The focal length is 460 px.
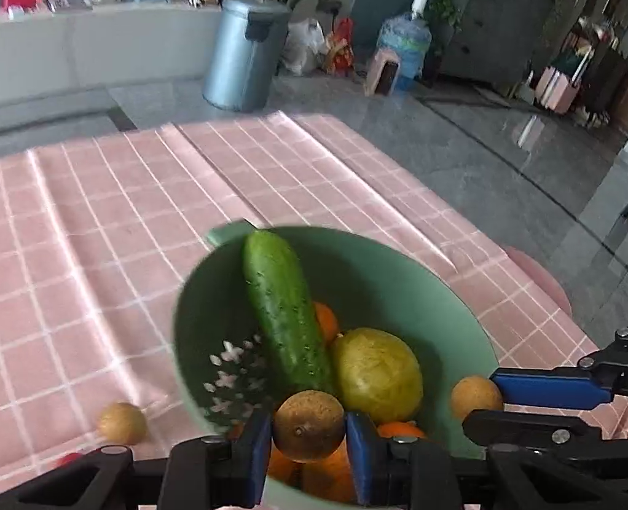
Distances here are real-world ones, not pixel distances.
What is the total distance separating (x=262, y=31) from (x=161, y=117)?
44.4 cm

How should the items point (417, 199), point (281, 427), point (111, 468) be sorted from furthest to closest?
point (417, 199) > point (281, 427) > point (111, 468)

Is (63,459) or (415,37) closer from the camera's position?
(63,459)

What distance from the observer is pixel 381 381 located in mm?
262

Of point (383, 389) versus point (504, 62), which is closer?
point (383, 389)

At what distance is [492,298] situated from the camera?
1.510ft

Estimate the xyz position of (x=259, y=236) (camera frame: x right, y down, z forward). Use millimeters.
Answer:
(-34, -12, 280)

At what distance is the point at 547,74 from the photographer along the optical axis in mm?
3412

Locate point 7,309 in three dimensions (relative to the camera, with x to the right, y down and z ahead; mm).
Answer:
(-225, 33, 280)

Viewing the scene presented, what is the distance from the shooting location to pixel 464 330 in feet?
0.970

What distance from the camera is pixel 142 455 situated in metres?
0.237

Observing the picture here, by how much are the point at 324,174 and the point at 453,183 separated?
1246 mm

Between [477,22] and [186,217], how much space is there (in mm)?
2774

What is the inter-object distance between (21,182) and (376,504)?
0.445m

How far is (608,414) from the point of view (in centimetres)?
38.3

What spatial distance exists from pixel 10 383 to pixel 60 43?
1.494 m

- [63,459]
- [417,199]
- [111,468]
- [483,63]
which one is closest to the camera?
[111,468]

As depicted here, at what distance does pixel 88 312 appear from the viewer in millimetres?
302

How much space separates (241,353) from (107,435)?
0.371 feet

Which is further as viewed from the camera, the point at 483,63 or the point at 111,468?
the point at 483,63

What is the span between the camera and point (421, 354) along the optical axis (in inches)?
12.68

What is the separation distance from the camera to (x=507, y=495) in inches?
2.93

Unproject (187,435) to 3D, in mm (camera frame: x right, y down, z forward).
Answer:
(-78, 109, 256)
